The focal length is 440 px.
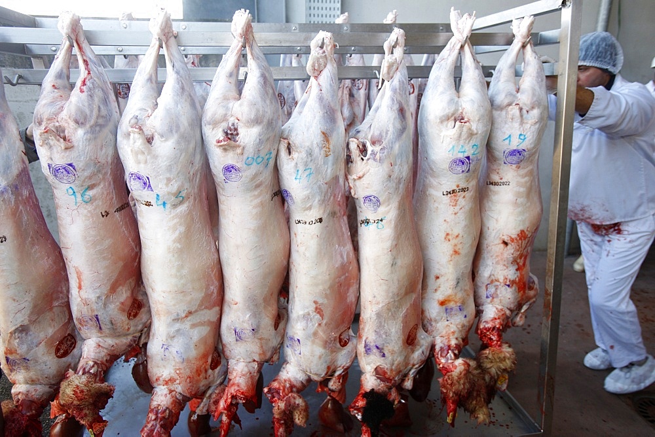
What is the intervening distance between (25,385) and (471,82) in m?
2.18

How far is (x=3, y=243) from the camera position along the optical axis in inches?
61.6

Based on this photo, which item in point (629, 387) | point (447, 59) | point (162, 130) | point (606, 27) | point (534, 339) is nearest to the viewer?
point (162, 130)

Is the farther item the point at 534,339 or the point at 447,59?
the point at 534,339

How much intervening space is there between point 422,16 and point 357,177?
148 inches

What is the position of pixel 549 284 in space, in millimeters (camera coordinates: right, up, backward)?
(1051, -311, -2076)

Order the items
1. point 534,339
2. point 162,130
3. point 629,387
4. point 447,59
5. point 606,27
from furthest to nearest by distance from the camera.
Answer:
point 606,27
point 534,339
point 629,387
point 447,59
point 162,130

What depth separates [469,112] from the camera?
1746 mm

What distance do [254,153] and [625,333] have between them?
3.06 metres

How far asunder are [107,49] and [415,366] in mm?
1960

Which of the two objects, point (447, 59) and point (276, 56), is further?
point (276, 56)

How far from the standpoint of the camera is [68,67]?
162 cm

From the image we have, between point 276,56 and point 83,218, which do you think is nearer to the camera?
point 83,218

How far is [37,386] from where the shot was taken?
1.76m

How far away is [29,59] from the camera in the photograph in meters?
3.70

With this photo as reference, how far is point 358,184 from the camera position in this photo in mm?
1729

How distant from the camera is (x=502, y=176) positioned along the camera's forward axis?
1968 millimetres

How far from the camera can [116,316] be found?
1778mm

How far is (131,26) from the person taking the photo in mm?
1748

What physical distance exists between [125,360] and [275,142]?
1264 mm

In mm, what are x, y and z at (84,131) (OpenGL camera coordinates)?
(-838, 300, -1517)

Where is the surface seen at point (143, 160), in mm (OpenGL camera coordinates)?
(-639, 201, -1523)

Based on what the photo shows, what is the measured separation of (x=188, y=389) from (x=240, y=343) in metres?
0.27
